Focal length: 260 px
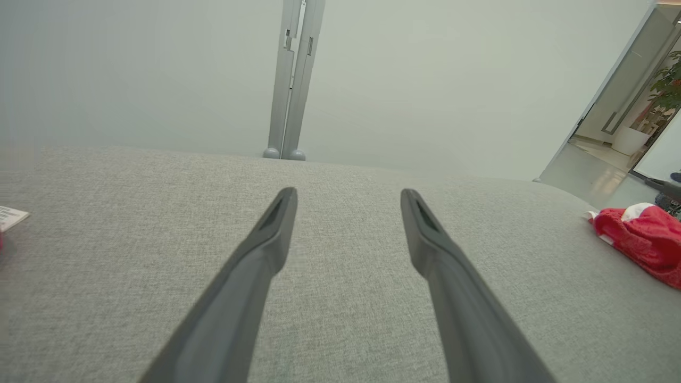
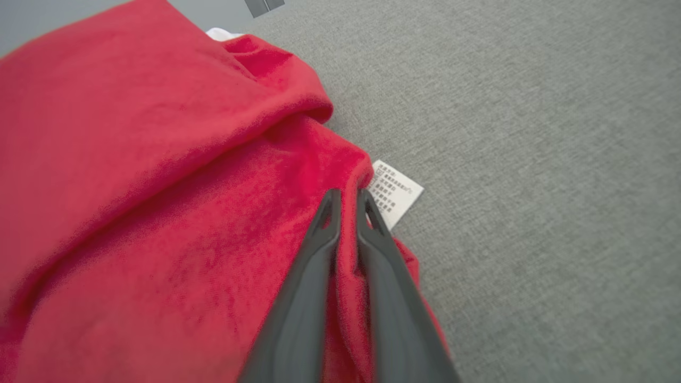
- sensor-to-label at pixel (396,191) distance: 113 millimeters.
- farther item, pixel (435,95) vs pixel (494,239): Pixel (435,95).
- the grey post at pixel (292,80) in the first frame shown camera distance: 568 millimeters.
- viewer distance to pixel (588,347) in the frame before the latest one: 191 millimeters.
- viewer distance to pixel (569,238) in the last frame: 92 millimeters.
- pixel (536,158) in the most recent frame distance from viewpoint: 108 millimeters.
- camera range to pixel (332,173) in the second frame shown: 108 millimeters.
